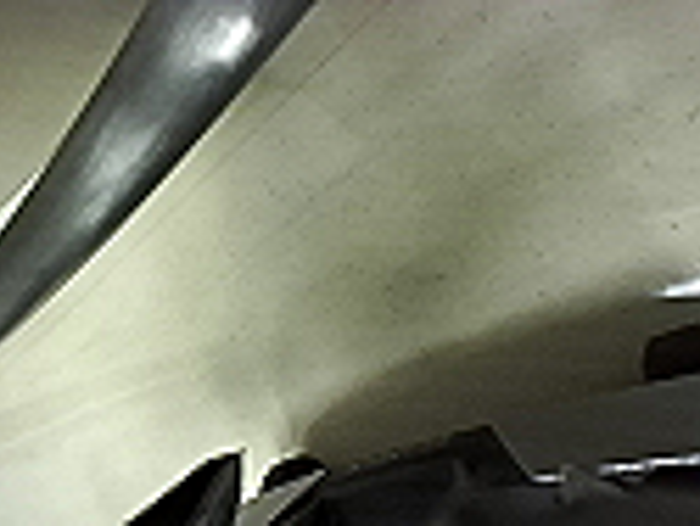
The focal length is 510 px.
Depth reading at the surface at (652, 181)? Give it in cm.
About 57.6cm
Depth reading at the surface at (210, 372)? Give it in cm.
About 98.0cm
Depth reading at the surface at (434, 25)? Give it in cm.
About 67.0cm
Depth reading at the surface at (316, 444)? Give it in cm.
About 86.5cm
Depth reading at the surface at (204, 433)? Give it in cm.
About 101.6cm
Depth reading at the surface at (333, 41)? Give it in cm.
About 74.7cm
